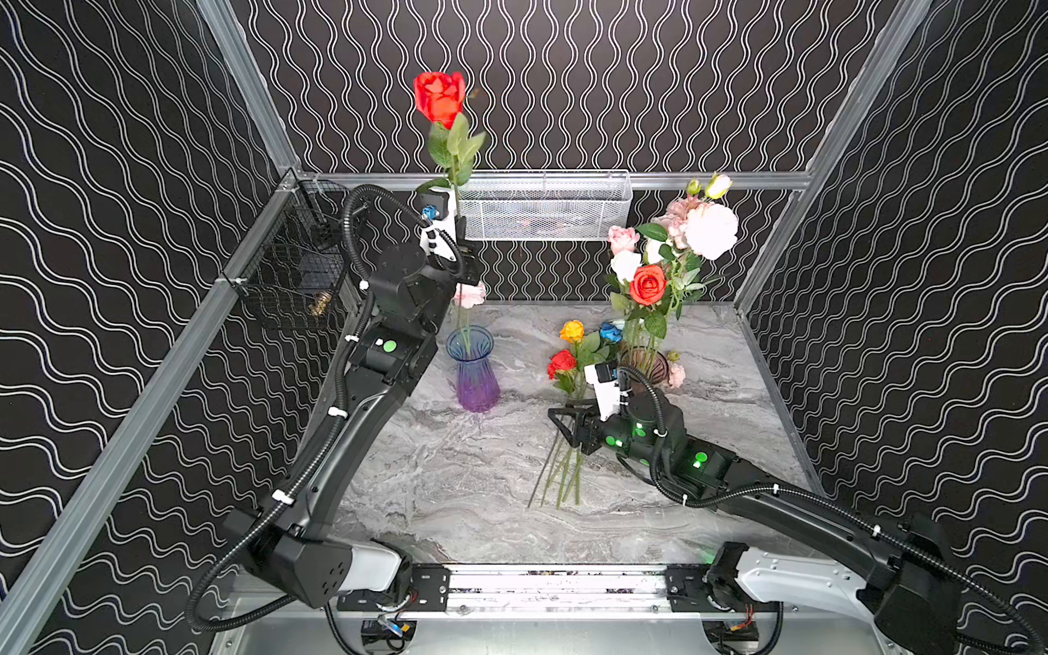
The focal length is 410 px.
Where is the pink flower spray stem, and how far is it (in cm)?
(656, 268), 63.5 cm
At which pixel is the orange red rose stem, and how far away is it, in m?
(648, 284), 0.636 m
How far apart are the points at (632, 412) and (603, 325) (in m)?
0.55
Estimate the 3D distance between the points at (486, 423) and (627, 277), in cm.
50.5
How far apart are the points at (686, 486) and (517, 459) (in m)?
0.45
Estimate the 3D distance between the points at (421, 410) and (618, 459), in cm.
52.6
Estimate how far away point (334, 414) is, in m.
0.45
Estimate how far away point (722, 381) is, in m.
1.05
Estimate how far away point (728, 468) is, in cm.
54.0
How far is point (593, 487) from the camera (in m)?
0.88
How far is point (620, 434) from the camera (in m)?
0.63
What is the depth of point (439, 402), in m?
1.01
